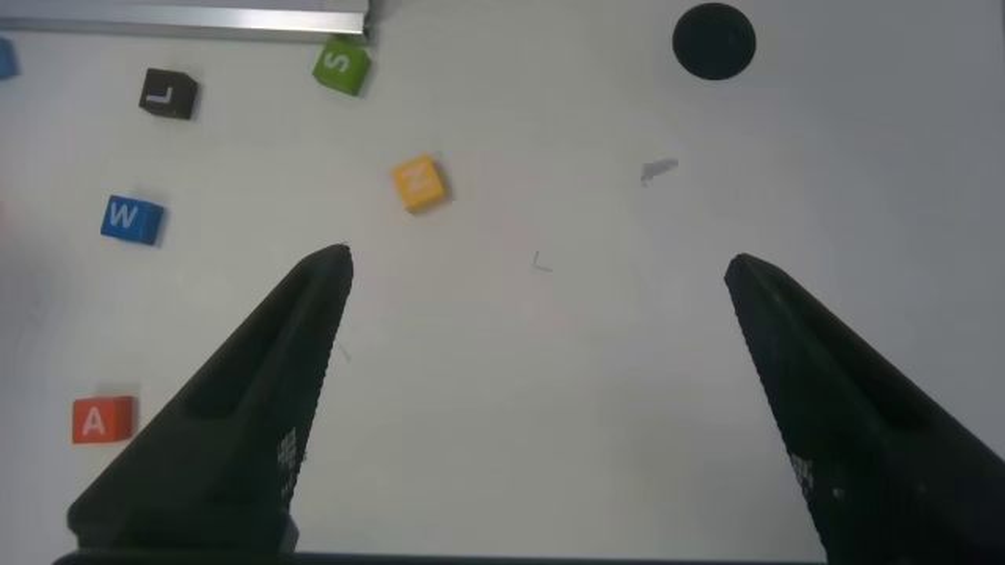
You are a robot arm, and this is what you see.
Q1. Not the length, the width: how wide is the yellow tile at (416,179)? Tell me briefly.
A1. The yellow tile at (416,179) is roughly 2.8 centimeters across.

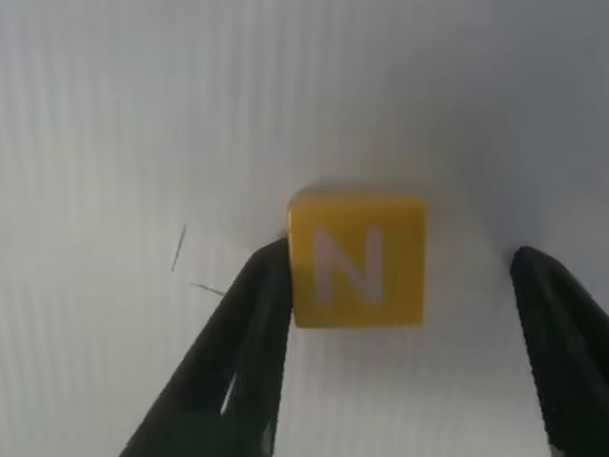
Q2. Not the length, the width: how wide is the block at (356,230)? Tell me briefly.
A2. The block at (356,230) is roughly 3.1 centimeters across.

